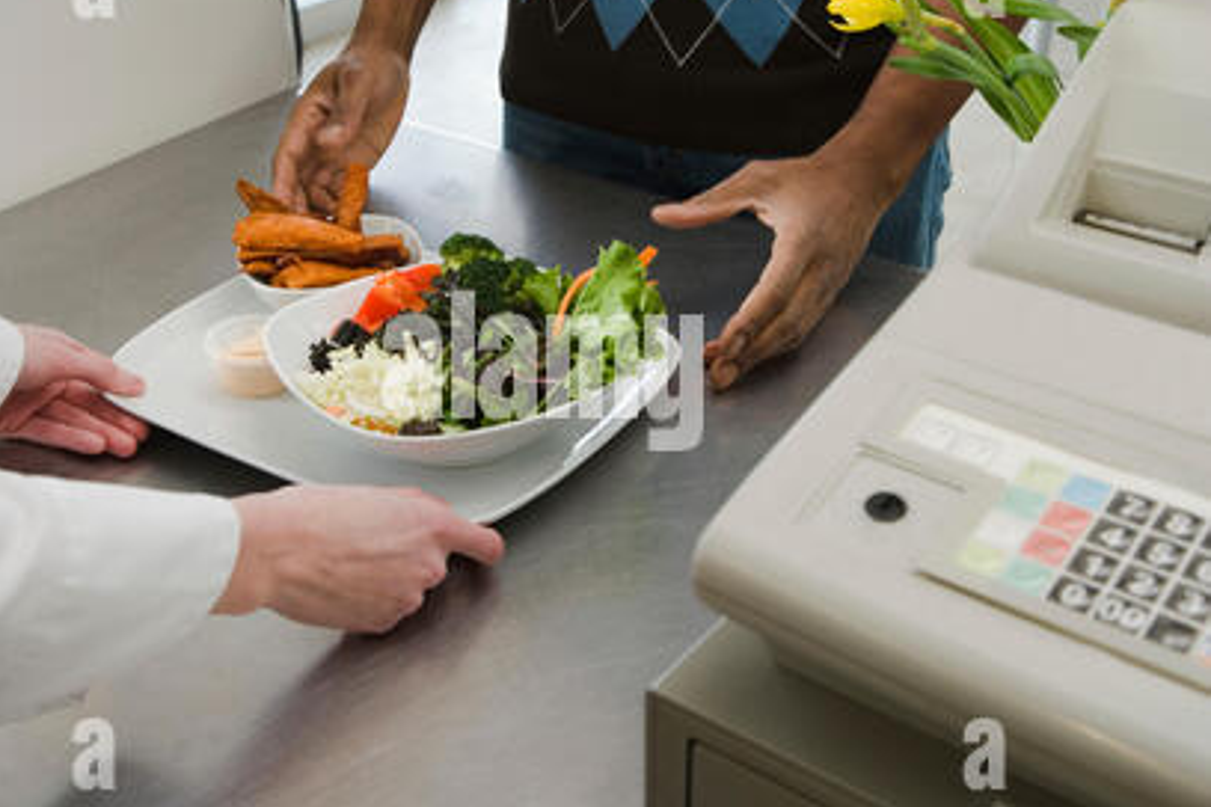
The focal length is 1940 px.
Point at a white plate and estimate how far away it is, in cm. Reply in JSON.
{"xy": [325, 446], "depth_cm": 135.6}
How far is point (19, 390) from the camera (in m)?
1.348
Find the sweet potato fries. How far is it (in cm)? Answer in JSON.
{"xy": [313, 238], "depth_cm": 147.6}
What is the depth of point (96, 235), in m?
1.630
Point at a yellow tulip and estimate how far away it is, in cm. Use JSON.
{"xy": [862, 4], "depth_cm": 122.7}
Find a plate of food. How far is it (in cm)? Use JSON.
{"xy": [473, 351], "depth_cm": 131.6}
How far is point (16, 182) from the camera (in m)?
1.670
